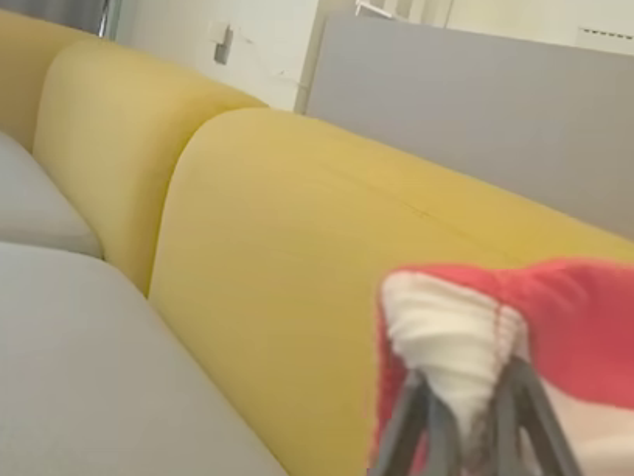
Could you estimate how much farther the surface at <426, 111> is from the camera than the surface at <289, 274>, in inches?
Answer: 14.7 inches.
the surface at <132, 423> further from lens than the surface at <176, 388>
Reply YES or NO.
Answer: NO
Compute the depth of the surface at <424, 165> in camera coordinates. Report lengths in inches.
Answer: The camera is 37.5 inches from the surface at <424, 165>.
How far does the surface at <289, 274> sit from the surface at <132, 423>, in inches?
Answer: Just about 10.4 inches.
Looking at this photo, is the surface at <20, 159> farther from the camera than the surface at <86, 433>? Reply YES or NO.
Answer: YES
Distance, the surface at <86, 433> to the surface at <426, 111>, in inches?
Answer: About 32.2 inches.
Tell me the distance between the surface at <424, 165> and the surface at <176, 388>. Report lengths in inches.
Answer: approx 15.8 inches
